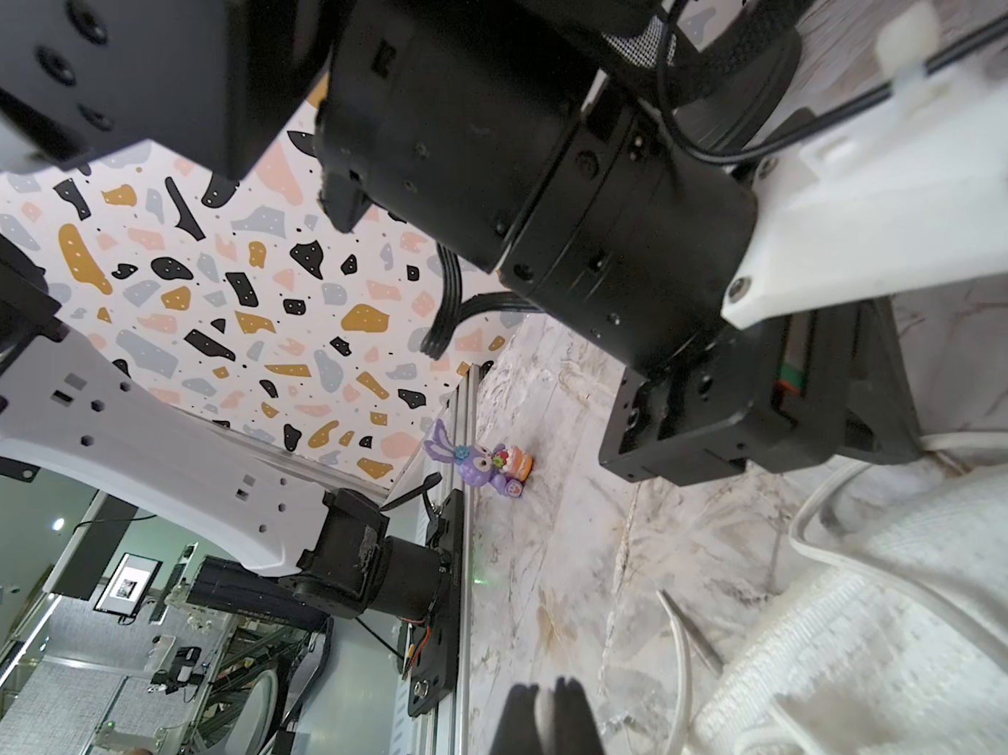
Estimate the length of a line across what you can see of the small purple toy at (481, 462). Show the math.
Real size ≈ 9.0 cm
Endpoints: (424, 441), (526, 478)
Size in pixels = √((526 − 424)² + (478 − 441)²) = 109 px
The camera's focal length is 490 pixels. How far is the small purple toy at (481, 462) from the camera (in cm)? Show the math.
Depth = focal length × real size ÷ size in pixels = 490 × 9.0 ÷ 109 = 40.5 cm
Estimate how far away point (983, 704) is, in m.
0.11
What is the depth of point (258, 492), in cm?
34.6
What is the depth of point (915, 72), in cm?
8.0
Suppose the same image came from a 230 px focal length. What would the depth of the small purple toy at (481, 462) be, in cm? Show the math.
Depth = focal length × real size ÷ size in pixels = 230 × 9.0 ÷ 109 = 19.0 cm
